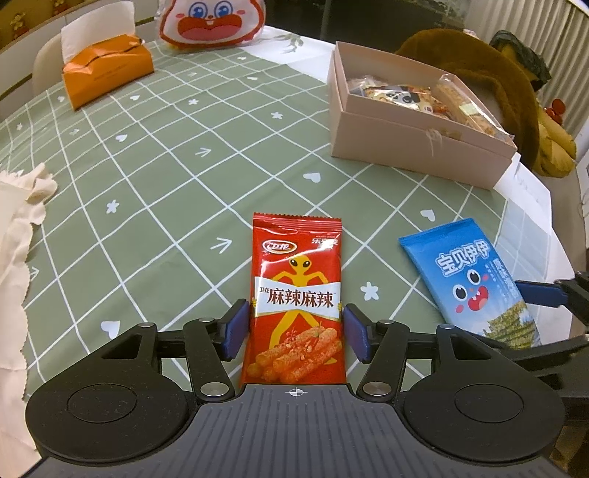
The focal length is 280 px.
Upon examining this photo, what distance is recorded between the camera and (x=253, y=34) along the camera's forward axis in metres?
0.42

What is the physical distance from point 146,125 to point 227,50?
265 millimetres

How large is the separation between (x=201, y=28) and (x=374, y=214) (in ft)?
1.53

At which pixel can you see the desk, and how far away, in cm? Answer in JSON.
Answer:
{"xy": [165, 165], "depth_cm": 22.7}

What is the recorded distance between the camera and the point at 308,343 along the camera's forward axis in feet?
0.46

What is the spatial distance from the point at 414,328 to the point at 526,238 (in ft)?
0.65

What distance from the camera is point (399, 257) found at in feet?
0.64

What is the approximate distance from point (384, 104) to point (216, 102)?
0.20 meters

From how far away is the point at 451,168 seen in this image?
9.53 inches

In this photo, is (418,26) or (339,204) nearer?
(339,204)

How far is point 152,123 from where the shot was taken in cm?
26.4

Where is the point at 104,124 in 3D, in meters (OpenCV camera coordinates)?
(-0.241, -0.152, 0.264)

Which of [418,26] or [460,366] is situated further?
[418,26]

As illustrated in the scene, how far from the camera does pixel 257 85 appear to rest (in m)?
0.33

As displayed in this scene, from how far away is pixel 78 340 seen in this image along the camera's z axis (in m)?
0.13

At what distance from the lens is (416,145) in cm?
22.4

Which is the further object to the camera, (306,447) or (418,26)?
(418,26)

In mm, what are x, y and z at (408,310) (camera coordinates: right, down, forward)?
(78, 46, 174)

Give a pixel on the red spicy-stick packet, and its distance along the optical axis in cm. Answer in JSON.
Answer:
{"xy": [298, 298], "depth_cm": 15.2}
